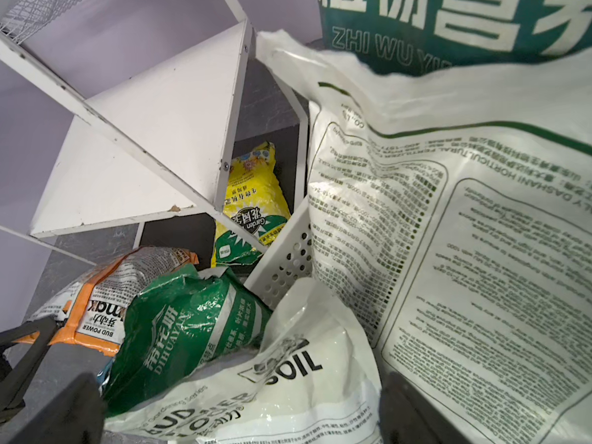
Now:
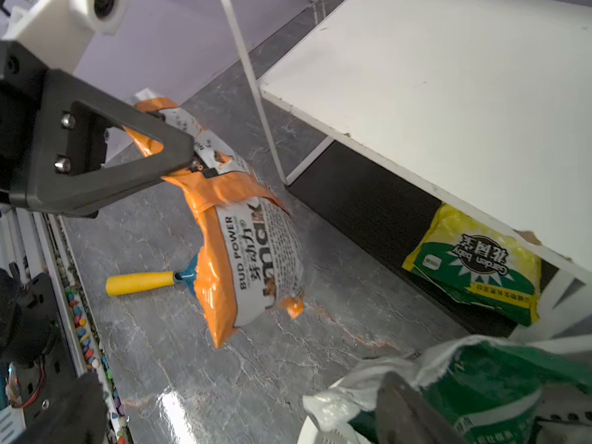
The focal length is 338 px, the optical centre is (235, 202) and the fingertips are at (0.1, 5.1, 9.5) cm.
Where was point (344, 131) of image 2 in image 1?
[80, 223]
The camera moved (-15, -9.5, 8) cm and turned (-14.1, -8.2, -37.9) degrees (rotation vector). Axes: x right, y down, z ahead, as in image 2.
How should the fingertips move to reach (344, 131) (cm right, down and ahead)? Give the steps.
Match in image 1: (80, 223)
Lens distortion: small
Without the rotation = (80, 223) rotated by (14.1, 8.2, 37.9) degrees = (172, 61)
Disparity in x = 172 - 344 = -172 px
Pixels from centre = 172 - 235 = -63 px
Depth = (focal length * move right - pixels from centre * move ahead) / disparity = (338 * (-15) - (-63) * 8) / (-172) = (-5070 - (-504)) / (-172) = -4566 / (-172) = 26.5 cm
Right of the camera ≈ 8.6 cm
Down from the camera ≈ -5.2 cm
Offset = (right, down, depth) - fingertips = (8.6, -5.2, 26.5) - (0.1, 5.1, 9.5) = (8.5, -10.3, 17.0) cm
Is that point where the fingertips would close? no
